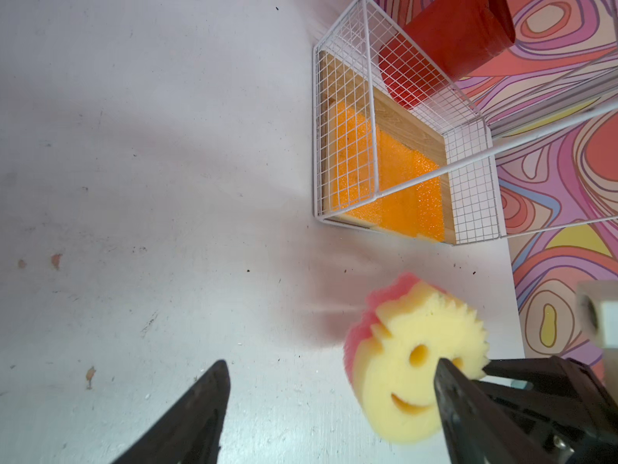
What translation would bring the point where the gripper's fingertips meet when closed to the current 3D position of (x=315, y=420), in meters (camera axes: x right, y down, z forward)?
(-0.001, 0.108, 0.140)

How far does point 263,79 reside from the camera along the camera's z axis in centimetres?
25.9

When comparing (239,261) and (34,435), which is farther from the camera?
(239,261)

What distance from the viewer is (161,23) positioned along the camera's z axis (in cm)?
21.1

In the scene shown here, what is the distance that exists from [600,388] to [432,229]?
0.210 m

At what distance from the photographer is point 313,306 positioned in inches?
9.89

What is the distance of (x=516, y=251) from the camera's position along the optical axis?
25.91 inches

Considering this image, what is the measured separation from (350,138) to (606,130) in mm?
718

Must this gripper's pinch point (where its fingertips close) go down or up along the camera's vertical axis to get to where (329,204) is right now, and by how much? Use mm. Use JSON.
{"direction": "up", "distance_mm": 75}

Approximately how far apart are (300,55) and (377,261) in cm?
24.1

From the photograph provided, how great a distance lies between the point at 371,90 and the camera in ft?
0.726

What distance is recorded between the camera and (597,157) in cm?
54.7

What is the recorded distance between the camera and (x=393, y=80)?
384 millimetres

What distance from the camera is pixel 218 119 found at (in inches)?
8.91

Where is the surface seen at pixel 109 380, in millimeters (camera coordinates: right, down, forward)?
(-115, 80, 163)

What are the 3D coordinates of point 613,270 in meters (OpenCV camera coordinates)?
(0.664, 0.079, 0.506)

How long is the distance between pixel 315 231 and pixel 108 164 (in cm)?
16.7

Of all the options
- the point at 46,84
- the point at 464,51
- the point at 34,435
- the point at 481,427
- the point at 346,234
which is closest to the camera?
the point at 481,427

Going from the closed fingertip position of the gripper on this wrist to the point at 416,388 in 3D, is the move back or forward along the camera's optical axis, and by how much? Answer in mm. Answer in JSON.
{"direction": "forward", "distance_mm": 72}

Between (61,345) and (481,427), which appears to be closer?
(481,427)

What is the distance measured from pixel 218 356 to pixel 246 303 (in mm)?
39

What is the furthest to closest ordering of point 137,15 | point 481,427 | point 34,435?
point 137,15 > point 34,435 > point 481,427

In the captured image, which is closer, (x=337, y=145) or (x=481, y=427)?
(x=481, y=427)

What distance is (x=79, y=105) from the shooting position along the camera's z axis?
0.175 metres

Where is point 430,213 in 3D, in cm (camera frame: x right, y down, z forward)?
(17.0, -2.4, 34.6)

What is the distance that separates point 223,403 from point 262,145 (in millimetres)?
202

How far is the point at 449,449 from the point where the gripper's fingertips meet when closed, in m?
0.043
